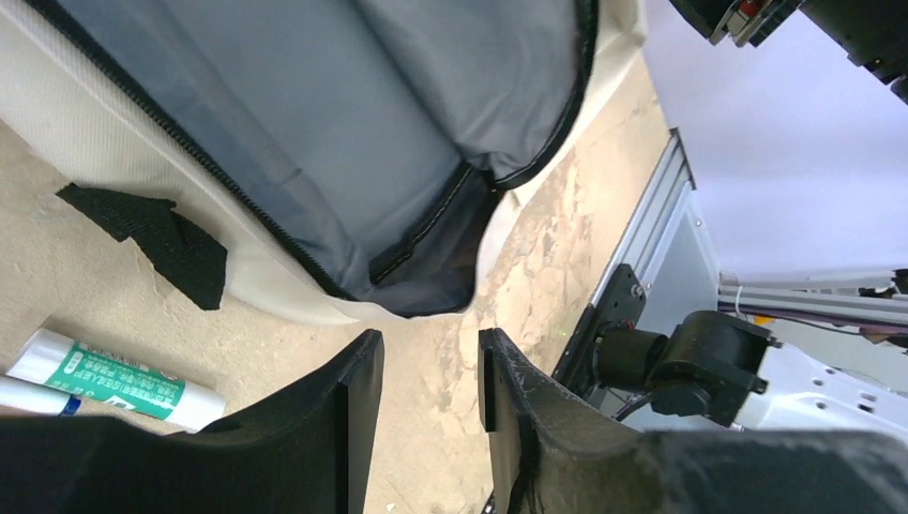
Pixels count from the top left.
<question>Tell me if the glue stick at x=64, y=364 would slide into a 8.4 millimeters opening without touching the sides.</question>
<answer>no</answer>
